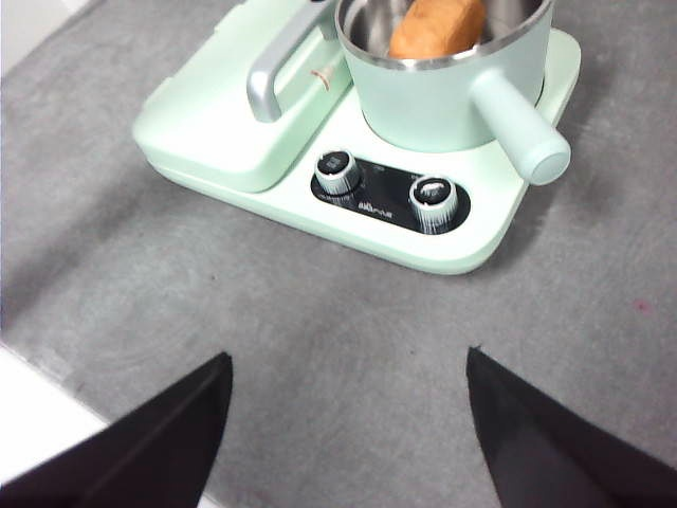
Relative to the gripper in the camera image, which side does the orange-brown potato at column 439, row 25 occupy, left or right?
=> right
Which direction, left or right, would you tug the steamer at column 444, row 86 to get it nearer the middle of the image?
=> left
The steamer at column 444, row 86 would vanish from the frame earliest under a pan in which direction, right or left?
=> left
